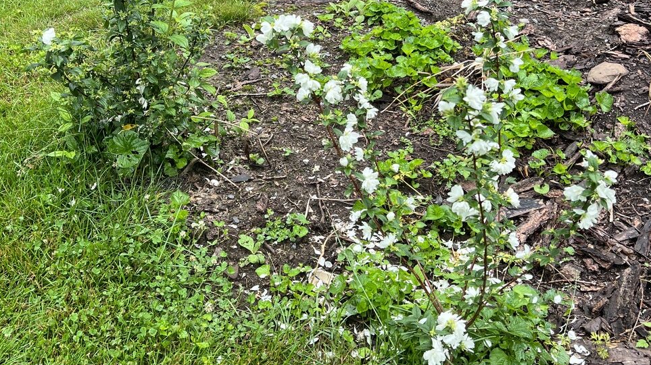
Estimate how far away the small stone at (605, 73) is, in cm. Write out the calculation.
Edge pixels: (588, 82), (623, 64)
Actual size ~ 15.8 cm
Size in pixels = sqrt((623 - 588)**2 + (82 - 64)**2) = 39 px
Focal length ~ 700 px
Distance = focal length * actual size / size in pixels = 700 * 15.8 / 39 = 283.6 cm
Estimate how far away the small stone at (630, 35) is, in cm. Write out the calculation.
Edge pixels: (617, 34), (650, 32)
Actual size ~ 14.1 cm
Size in pixels = sqrt((650 - 617)**2 + (34 - 32)**2) = 33 px
Distance = focal length * actual size / size in pixels = 700 * 14.1 / 33 = 299.1 cm
